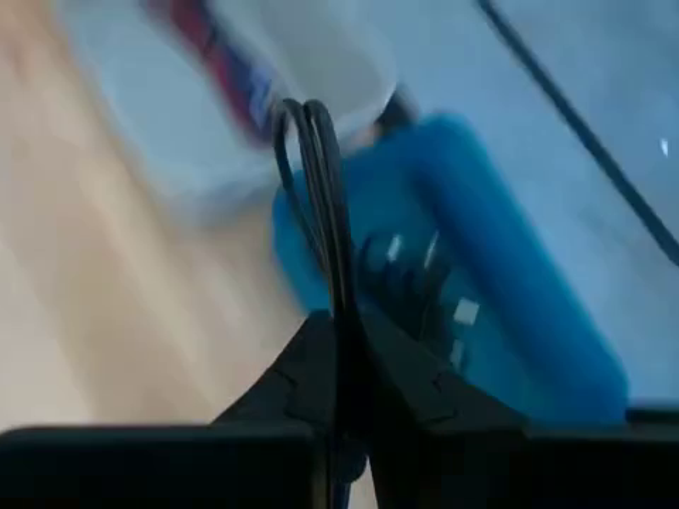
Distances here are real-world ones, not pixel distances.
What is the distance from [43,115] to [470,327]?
293 mm

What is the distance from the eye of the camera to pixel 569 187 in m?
1.491

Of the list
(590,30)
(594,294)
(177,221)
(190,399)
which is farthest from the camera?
(590,30)

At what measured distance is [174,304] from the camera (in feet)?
0.835

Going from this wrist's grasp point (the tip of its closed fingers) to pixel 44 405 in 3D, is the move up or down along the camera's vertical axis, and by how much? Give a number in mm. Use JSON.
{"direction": "down", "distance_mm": 59}

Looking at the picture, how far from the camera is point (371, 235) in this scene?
0.968ft

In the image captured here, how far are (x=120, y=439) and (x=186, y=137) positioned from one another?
0.909ft

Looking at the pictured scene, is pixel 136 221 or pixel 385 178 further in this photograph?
pixel 385 178

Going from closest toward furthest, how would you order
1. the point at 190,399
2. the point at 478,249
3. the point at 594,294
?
the point at 190,399 < the point at 478,249 < the point at 594,294

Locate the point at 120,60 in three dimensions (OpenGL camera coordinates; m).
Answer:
(-0.141, 0.126, -0.284)

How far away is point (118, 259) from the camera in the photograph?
252 millimetres

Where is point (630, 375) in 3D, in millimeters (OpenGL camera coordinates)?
(814, -340, -1356)

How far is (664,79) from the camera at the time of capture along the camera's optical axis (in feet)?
5.827

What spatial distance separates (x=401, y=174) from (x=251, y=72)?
117 millimetres

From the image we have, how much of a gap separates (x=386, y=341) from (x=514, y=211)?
203 mm

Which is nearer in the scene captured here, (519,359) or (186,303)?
(186,303)

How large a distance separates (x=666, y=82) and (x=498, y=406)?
2176mm

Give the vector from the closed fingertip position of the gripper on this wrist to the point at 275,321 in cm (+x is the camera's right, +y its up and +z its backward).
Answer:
(-4.0, -2.2, -16.0)

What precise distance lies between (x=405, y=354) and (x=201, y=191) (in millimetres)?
222

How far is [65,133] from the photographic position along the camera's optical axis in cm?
26.2

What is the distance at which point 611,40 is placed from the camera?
1757 mm

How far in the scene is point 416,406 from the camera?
66 millimetres

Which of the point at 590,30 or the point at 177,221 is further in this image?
the point at 590,30

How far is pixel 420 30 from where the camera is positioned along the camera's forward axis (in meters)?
1.497

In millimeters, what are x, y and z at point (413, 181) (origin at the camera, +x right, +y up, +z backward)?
(49, 49, -317)

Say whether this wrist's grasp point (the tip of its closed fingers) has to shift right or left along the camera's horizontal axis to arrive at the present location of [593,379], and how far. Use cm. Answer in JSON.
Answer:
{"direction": "right", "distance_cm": 13.6}

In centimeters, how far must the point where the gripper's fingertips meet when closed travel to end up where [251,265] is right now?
17.4
